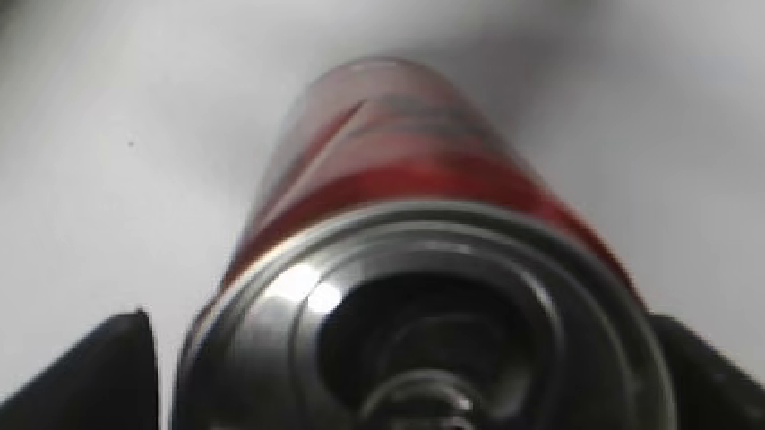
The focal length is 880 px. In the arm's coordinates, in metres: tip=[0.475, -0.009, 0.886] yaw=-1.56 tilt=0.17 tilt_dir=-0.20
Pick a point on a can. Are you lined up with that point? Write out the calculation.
Can: pixel (420, 389)
Going straight down, the gripper lands at: (384, 376)
Offset right in the image ≈ 0.002 m
Offset up in the image ≈ 0.014 m
Image right, in the arm's axes = (cos(yaw), sin(yaw)) = (cos(-1.56), sin(-1.56)) = (0.011, -1.000)
Image up, in the arm's axes = (-sin(yaw), cos(yaw)) = (1.000, 0.011)
Move = offset right × image right + offset up × image up = 0.002 × (0.011, -1.000) + 0.014 × (1.000, 0.011) = (0.014, -0.002) m
New position = tip + move = (0.475, -0.009) + (0.014, -0.002) = (0.489, -0.011) m
Distance to move = √(0.014² + (-0.002)²) = 0.014 m
Lined up (within 0.02 m)? 0.014 < 0.02, so yes
